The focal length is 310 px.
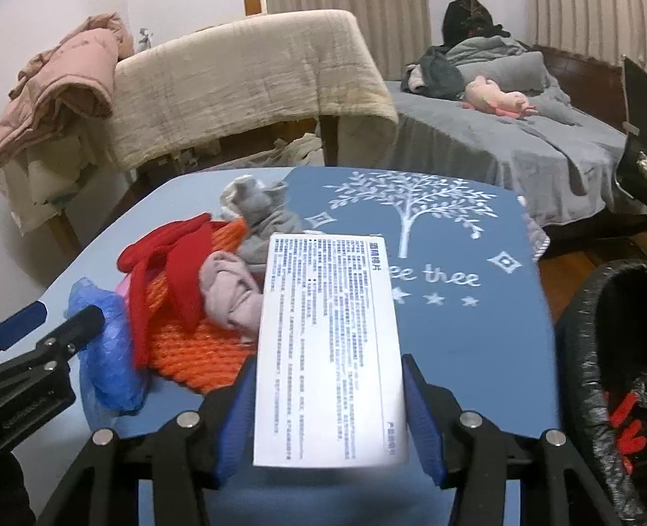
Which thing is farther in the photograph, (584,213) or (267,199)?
(584,213)

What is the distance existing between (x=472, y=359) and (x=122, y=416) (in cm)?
24.2

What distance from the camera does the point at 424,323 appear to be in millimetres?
200

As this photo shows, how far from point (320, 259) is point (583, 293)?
0.725 feet

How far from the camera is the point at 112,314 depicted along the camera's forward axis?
157 mm

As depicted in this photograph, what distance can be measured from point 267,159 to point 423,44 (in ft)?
6.165

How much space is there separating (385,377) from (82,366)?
188 mm

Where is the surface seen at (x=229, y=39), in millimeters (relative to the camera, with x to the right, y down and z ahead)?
(-204, -489, 500)

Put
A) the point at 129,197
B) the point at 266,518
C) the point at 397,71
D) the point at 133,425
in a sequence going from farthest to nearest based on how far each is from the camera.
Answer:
the point at 397,71 > the point at 129,197 > the point at 133,425 > the point at 266,518

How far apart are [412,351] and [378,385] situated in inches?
3.62

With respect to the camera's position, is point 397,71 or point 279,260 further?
point 397,71

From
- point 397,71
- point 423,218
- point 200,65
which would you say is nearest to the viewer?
point 423,218

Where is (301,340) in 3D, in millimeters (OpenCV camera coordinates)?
(-8, 29, 111)

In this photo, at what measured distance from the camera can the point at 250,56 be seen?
21.11 inches

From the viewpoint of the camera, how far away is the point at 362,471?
128 mm

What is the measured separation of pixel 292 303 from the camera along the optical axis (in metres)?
0.120

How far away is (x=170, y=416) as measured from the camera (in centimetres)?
15.8

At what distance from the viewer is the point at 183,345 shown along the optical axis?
0.185 meters

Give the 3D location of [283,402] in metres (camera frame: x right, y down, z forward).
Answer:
(-0.014, 0.048, 0.096)

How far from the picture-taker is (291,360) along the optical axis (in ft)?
0.347

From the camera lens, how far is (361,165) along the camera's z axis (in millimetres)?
720

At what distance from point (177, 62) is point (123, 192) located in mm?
1464

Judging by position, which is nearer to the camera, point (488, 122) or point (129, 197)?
point (488, 122)
